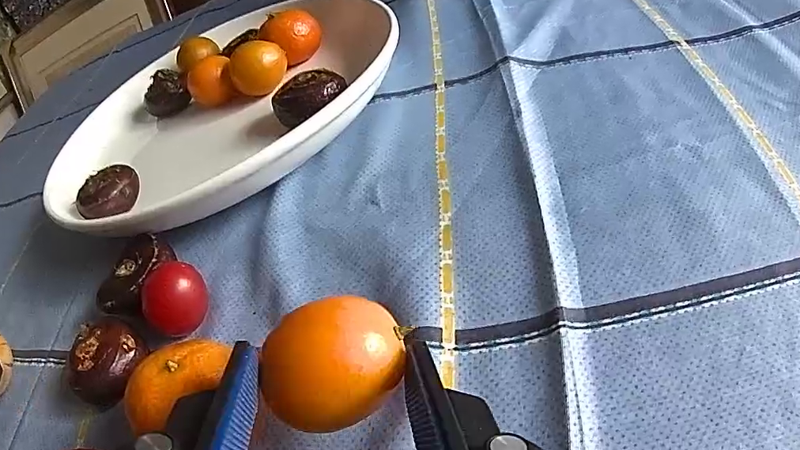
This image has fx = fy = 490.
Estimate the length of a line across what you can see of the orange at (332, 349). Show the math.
Physical span ≈ 3.4 cm
Edges: (332, 296), (332, 430)
Apparent span = 430 - 296 = 134 px
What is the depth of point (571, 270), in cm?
15.5
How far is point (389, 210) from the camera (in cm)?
21.0
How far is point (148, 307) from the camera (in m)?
0.187
